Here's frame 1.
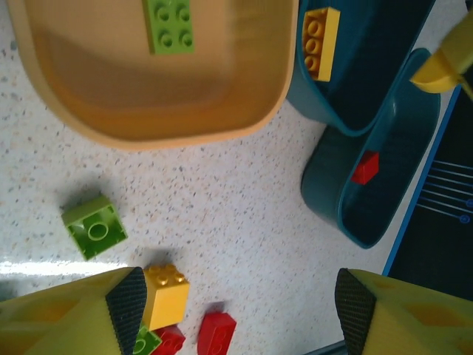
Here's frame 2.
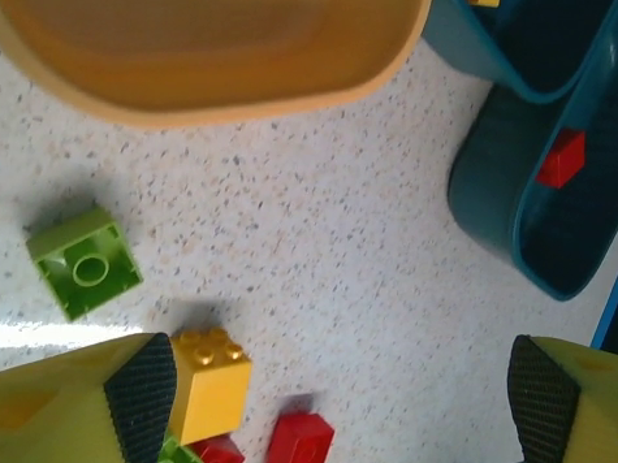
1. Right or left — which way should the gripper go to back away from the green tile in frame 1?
Right.
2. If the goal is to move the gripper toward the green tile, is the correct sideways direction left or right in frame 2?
Left.
